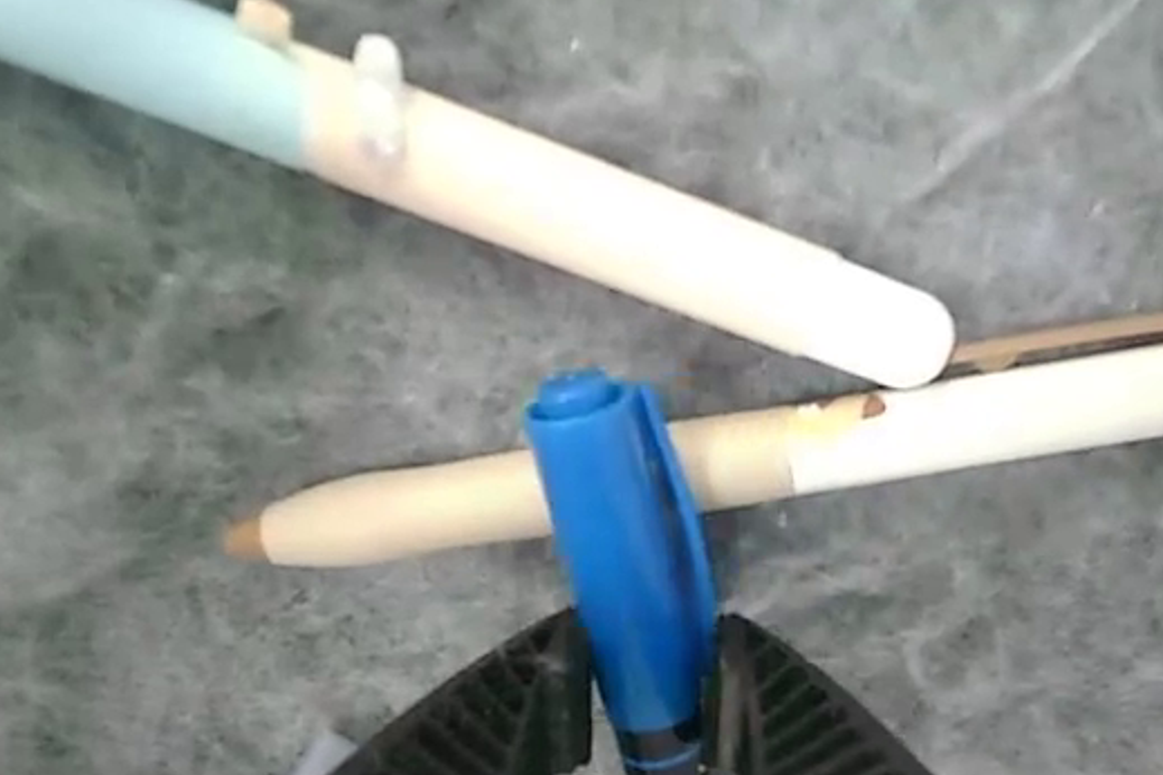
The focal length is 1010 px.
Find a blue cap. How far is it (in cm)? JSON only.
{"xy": [615, 484], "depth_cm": 10.8}
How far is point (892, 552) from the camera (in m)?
0.131
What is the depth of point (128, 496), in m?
0.126
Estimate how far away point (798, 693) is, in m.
0.112
